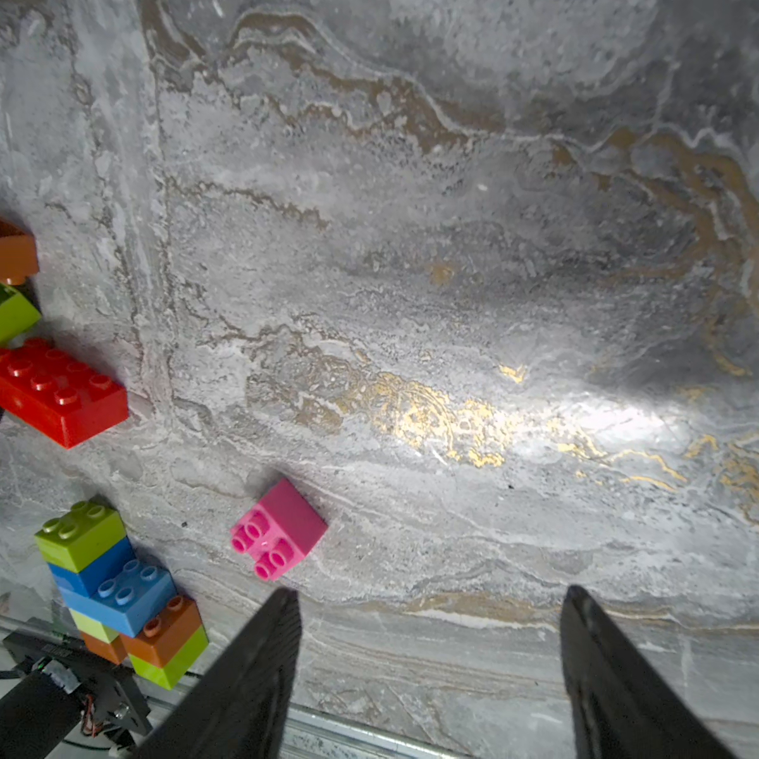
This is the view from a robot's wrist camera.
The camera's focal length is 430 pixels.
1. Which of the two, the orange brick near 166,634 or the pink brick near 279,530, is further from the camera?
the orange brick
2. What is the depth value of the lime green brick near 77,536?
25.4 cm
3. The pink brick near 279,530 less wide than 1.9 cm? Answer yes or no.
no
